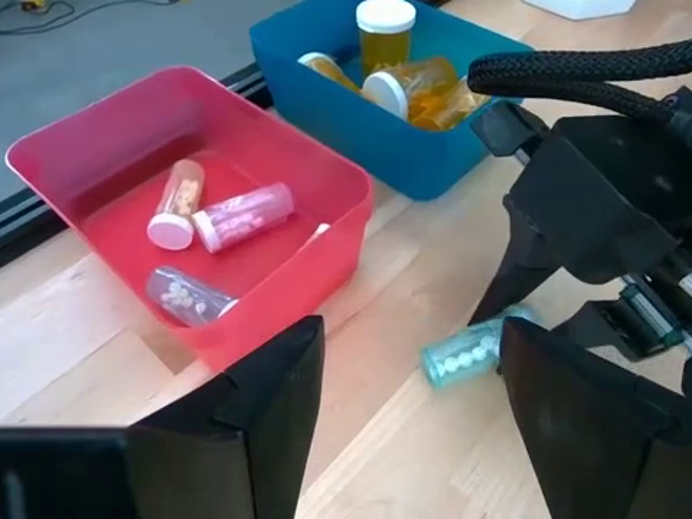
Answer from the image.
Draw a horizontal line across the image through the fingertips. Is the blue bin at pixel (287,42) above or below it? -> above
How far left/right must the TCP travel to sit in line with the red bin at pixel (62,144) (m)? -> left: 0.195
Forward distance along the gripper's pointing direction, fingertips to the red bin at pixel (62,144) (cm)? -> 18.9
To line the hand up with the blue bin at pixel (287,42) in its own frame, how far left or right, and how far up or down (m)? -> left: 0.075, then up: 0.095
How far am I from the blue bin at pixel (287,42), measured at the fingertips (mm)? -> 330
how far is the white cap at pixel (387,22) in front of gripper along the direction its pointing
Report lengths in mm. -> 300
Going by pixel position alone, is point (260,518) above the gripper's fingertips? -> no
